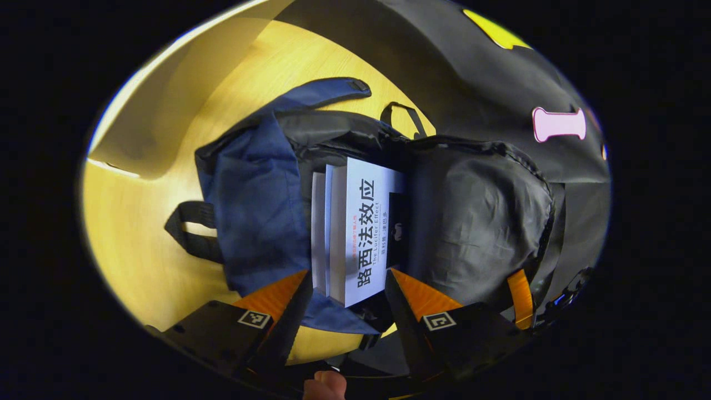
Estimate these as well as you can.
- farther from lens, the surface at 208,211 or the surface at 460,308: The surface at 208,211
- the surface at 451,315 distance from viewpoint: 6.2 centimetres
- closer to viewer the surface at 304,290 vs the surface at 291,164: The surface at 304,290
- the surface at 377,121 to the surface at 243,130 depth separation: 8.0 centimetres
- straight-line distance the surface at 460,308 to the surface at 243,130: 22.4 centimetres
